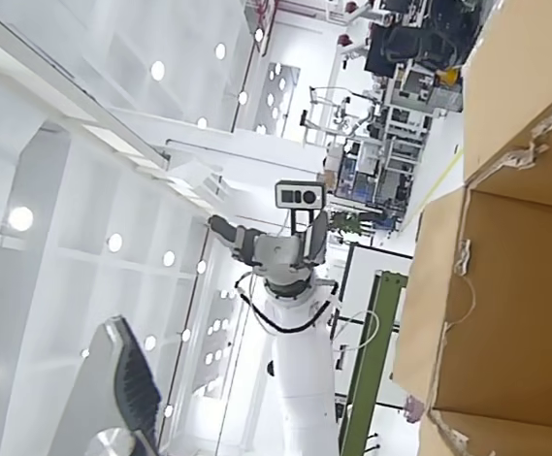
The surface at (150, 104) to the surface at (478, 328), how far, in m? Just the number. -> 6.46
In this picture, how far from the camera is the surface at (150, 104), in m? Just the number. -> 6.44
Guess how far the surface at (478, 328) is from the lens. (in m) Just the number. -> 0.43
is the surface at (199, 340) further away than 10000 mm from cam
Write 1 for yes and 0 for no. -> 0
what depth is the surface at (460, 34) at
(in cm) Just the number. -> 366
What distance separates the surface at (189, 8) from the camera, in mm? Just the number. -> 6764
